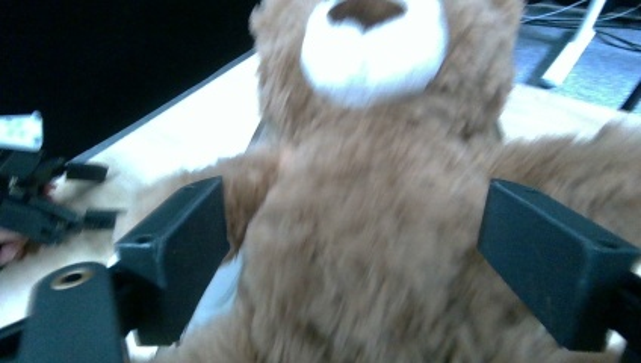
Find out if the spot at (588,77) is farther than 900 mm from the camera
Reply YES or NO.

YES

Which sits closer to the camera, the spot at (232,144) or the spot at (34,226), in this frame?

the spot at (34,226)

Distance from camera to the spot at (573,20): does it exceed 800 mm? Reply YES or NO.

YES

